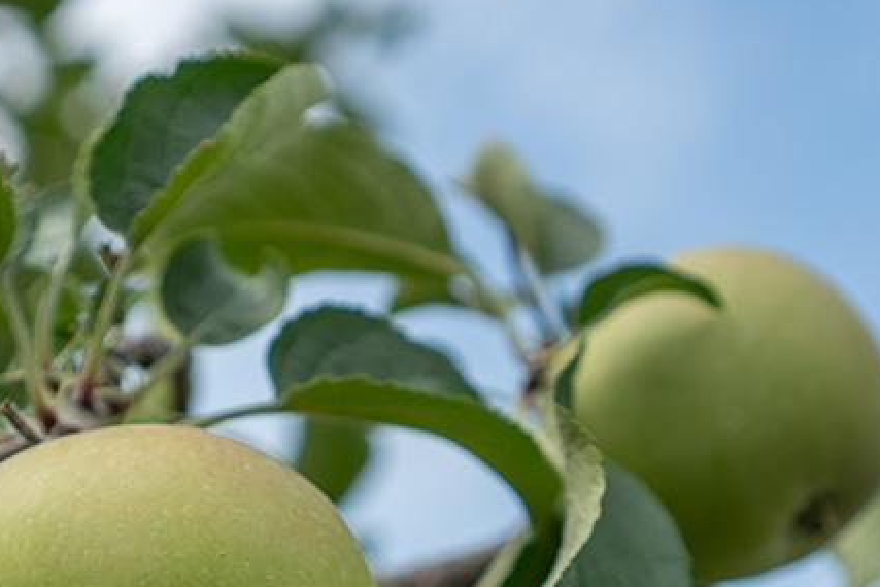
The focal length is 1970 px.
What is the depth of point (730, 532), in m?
0.364
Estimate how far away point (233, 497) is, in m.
0.257
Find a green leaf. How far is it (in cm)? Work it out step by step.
Position in the image: (322, 209)
Opposite edges: (186, 196), (442, 225)
Apparent span = √((442 − 186)² + (225 − 196)²) = 258 px
Physical span ≈ 5.0 cm
Distance from the camera = focal length × physical span ÷ apparent span = 1970 × 5.0 ÷ 258 = 38.2 cm
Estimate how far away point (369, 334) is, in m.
0.306
